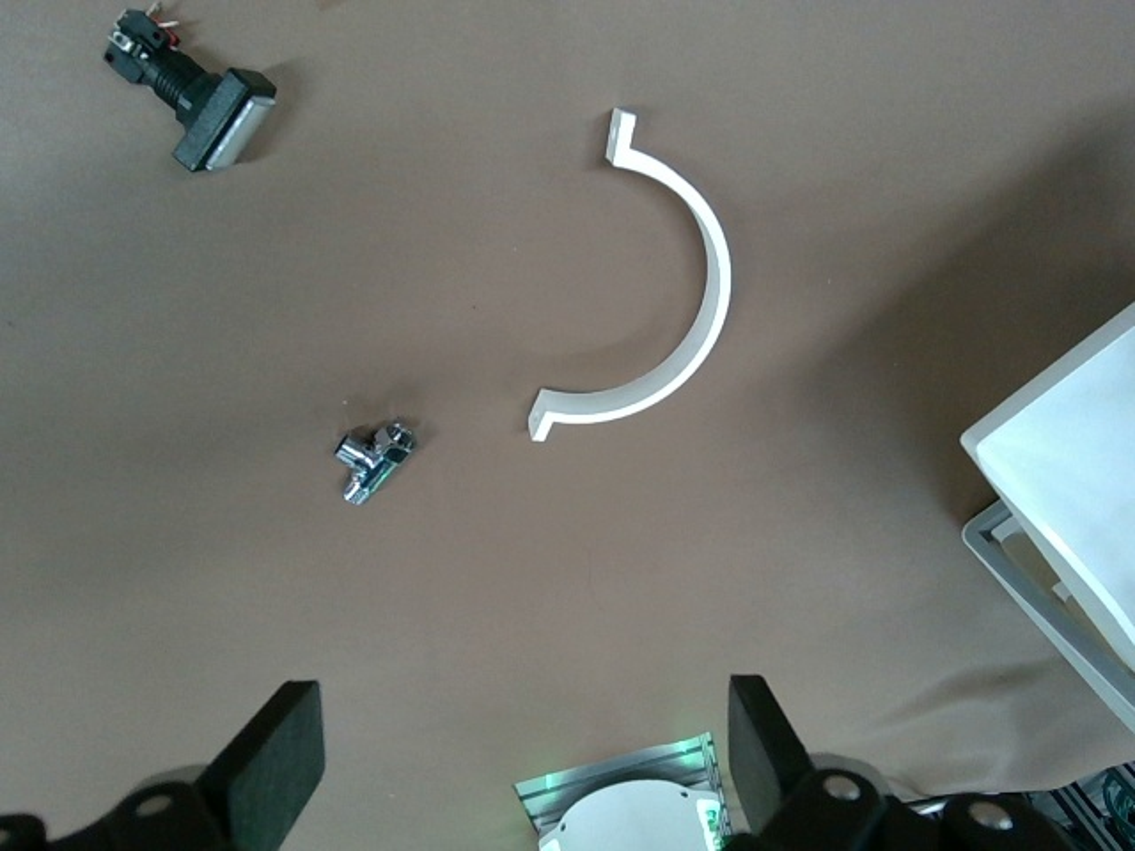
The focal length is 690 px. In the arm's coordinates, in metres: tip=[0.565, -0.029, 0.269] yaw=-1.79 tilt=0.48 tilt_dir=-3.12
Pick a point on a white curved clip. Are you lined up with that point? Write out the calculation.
White curved clip: at (600, 406)
Where the gripper would land: (492, 294)
Error right in the image ≈ 0.060 m
Error up in the image ≈ -0.071 m
Image right, in the arm's axes = (cos(yaw), sin(yaw)) = (cos(-1.79), sin(-1.79)) = (-0.217, -0.976)
Image up, in the arm's axes = (-sin(yaw), cos(yaw)) = (0.976, -0.217)
Move = error right × image right + error up × image up = 0.060 × (-0.217, -0.976) + (-0.071) × (0.976, -0.217) = (-0.082, -0.043) m
Goal = tip + move = (0.565, -0.029) + (-0.082, -0.043) = (0.483, -0.072) m
Distance to move = √((-0.082)² + (-0.043)²) = 0.093 m
Lined up (within 0.02 m)? 0.093 ≥ 0.02, so no
